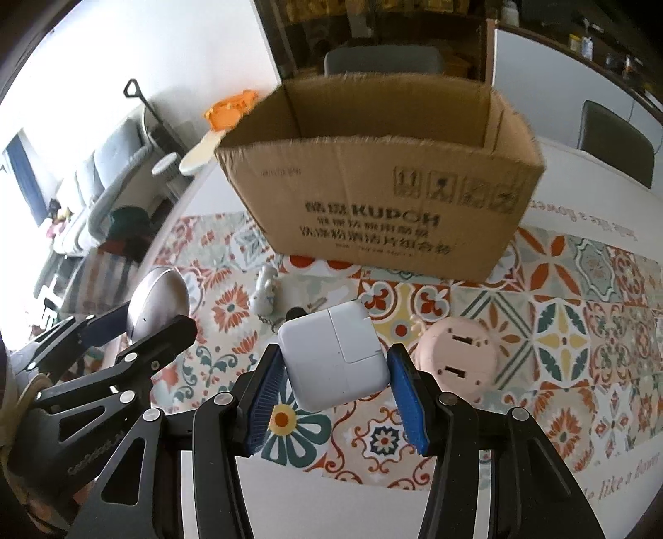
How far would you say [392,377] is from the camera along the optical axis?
0.321 feet

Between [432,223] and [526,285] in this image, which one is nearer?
[432,223]

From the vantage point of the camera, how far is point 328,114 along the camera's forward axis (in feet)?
0.802

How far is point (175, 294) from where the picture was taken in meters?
0.120

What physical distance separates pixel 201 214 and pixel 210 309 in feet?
0.622

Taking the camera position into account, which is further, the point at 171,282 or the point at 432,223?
the point at 432,223

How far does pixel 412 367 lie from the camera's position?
89mm

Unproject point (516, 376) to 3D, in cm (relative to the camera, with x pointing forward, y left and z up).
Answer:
(17.8, -16.3, -8.2)

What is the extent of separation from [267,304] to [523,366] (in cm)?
25.2

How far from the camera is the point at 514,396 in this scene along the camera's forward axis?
0.558 feet

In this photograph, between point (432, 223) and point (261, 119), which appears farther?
point (261, 119)

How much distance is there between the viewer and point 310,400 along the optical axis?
9.8cm

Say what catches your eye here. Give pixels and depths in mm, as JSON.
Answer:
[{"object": "small white figurine", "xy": [265, 294], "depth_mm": 242}, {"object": "open cardboard box", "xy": [373, 199], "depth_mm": 169}, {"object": "white power adapter", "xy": [336, 357], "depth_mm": 99}]

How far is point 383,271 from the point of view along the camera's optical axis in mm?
256

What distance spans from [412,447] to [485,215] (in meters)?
0.185

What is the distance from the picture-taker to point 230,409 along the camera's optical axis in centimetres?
6.8

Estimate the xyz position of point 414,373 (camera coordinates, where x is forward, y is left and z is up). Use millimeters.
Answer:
(86, -28, -32)

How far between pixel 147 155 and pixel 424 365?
2024 millimetres
